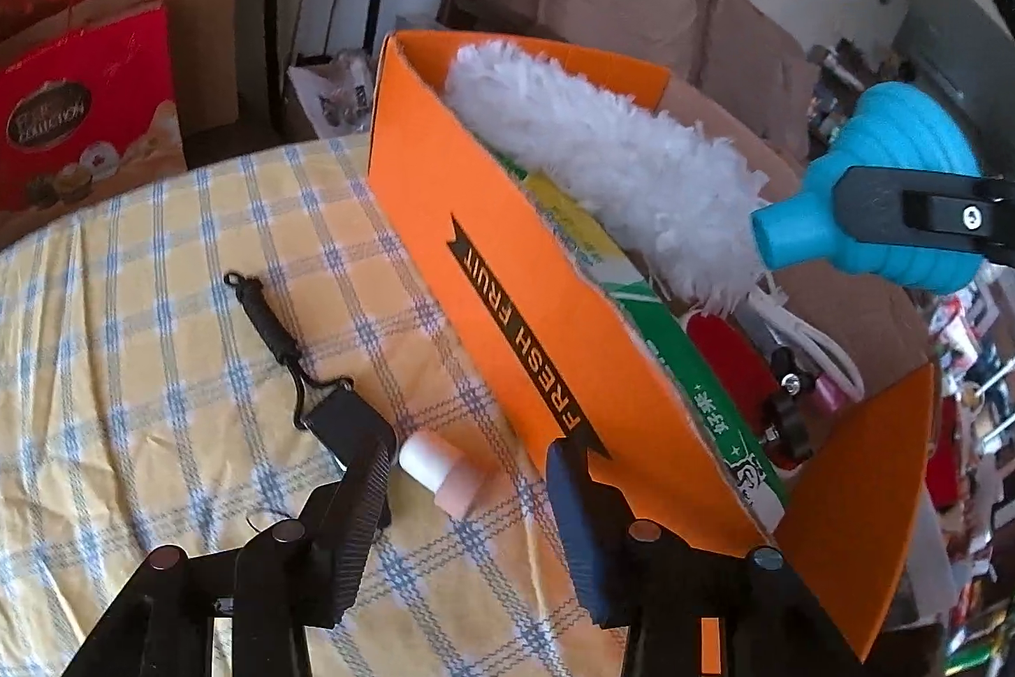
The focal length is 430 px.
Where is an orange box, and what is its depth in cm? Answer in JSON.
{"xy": [511, 282], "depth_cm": 13.1}
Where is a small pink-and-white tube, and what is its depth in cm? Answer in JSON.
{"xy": [441, 474], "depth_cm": 14.5}
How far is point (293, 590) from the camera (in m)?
0.063
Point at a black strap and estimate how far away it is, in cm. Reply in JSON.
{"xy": [274, 338], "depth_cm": 16.4}
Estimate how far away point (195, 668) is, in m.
0.045
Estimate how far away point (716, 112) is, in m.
0.248
